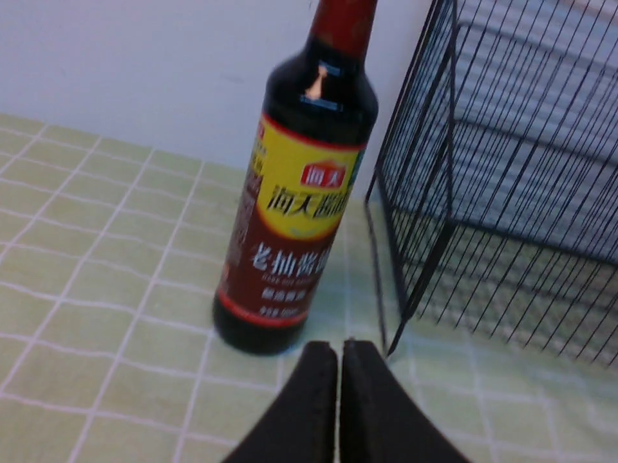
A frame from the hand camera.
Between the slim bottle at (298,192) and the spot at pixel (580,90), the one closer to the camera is the slim bottle at (298,192).
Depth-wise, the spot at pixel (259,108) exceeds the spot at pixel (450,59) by 5.9 inches.
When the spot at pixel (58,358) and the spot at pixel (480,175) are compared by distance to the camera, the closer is the spot at pixel (58,358).
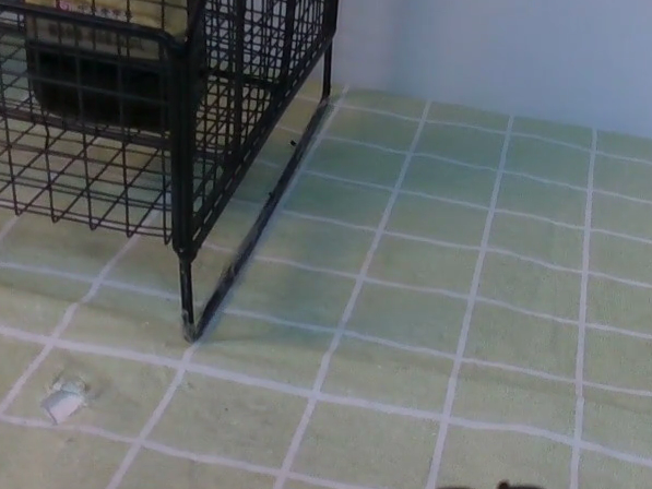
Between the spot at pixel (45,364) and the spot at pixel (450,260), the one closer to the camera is the spot at pixel (45,364).
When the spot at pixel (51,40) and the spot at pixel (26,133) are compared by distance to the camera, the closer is the spot at pixel (51,40).
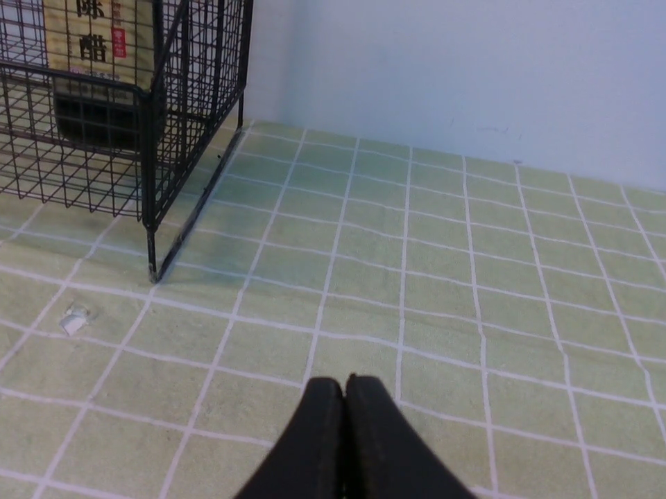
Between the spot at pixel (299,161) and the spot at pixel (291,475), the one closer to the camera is the spot at pixel (291,475).
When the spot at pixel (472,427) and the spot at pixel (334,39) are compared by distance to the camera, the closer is the spot at pixel (472,427).
